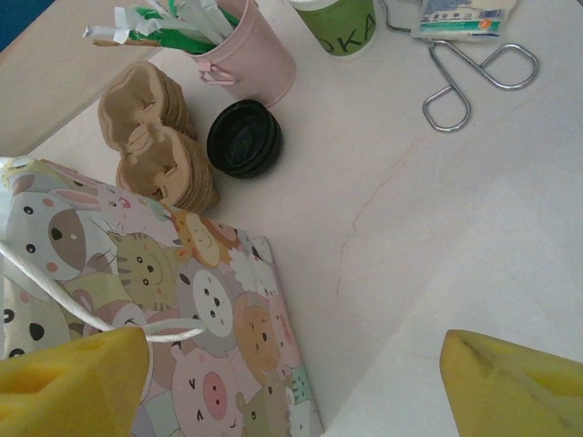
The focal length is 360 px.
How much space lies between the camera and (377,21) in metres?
0.417

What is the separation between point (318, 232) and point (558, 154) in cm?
22.8

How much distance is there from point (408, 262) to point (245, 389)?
187mm

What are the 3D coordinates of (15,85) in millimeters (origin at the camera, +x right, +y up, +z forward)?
(-474, 231, 613)

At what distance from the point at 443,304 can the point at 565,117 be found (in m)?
0.195

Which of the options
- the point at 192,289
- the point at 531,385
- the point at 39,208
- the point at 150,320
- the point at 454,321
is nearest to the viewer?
the point at 531,385

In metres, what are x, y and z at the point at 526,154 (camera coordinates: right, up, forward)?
(0.211, 0.057, 0.316)

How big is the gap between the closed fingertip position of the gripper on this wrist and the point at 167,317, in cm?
14.5

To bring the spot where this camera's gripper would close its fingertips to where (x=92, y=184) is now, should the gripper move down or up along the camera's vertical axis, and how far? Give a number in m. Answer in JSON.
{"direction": "up", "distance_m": 0.055}

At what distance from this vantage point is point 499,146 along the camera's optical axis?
1.073ft

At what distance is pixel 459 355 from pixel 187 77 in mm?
555

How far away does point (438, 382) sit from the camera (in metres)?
0.303

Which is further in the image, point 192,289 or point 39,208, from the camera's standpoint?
point 192,289

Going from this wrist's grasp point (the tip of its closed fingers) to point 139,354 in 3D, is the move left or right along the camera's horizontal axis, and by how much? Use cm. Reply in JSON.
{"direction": "left", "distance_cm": 4.0}

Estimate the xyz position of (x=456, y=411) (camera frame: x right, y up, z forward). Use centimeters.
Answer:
(4.1, -4.8, 8.7)

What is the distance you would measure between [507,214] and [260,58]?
11.55 inches

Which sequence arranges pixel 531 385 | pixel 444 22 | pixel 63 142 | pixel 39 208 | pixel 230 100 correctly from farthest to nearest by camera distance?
1. pixel 63 142
2. pixel 230 100
3. pixel 444 22
4. pixel 39 208
5. pixel 531 385

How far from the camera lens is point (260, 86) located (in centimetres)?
42.1

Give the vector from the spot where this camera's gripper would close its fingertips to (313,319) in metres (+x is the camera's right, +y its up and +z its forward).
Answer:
(0.023, -0.069, 0.271)

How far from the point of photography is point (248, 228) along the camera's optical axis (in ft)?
1.400

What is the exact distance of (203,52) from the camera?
36.0cm

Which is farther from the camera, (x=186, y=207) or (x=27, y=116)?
(x=27, y=116)

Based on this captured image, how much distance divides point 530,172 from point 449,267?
0.355 feet

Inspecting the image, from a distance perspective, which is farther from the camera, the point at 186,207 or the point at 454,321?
the point at 186,207

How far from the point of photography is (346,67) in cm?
42.0

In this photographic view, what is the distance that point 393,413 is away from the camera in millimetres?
313

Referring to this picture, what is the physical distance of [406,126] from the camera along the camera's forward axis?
1.216ft
